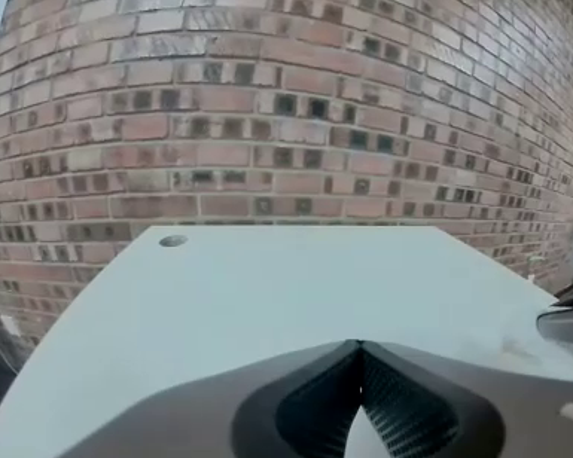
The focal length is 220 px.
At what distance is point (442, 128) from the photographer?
0.51 metres

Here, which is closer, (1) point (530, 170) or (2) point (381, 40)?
(2) point (381, 40)

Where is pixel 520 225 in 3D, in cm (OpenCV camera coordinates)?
(105.0, -2.1, 66.4)

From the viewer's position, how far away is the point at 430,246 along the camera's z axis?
0.46 m

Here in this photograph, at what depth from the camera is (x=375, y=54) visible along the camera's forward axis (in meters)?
0.44

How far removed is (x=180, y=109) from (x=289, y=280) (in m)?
0.44

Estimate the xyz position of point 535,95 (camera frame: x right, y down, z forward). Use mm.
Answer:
(936, -566, 453)

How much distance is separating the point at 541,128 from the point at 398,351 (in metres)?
1.18

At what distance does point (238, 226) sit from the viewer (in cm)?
55.2

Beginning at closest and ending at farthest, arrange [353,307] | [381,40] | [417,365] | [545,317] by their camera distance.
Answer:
[417,365]
[545,317]
[353,307]
[381,40]

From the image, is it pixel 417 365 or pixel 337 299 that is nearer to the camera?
pixel 417 365

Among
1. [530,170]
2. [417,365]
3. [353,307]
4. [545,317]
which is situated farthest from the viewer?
[530,170]

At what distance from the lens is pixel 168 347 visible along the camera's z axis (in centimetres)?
22.3

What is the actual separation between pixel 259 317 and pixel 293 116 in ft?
1.41

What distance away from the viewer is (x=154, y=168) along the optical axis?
1.674ft

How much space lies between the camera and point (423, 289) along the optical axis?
0.30m

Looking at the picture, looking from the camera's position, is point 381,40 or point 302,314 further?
point 381,40

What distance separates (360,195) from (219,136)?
1.236ft

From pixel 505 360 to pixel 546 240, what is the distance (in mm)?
1360

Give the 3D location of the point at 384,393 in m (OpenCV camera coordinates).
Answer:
(0.037, 0.070, 0.074)

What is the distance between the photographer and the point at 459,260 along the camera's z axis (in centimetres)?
38.4

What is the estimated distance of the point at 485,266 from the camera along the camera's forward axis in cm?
35.1

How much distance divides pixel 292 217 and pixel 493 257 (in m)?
0.91
